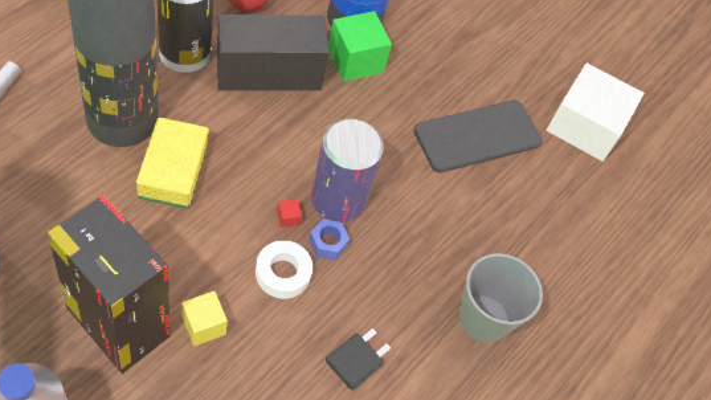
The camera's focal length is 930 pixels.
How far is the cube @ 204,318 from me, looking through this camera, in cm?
Approximately 95.9 cm
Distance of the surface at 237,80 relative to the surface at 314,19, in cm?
Approximately 12.1 cm
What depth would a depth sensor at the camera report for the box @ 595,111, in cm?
Approximately 115.1 cm
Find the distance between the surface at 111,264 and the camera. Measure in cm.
Approximately 82.8 cm
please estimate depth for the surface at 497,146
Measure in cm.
Approximately 116.5 cm
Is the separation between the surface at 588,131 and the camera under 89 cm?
No
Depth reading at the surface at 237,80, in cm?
Approximately 113.9 cm
